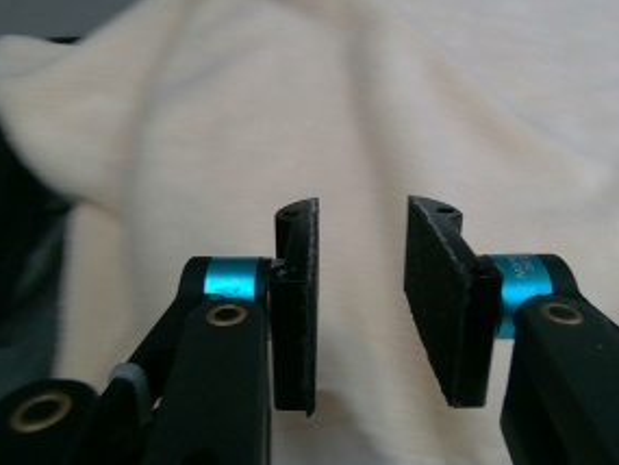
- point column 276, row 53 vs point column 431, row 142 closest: Point column 431, row 142
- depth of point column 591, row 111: 243 millimeters
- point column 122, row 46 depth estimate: 288 millimeters
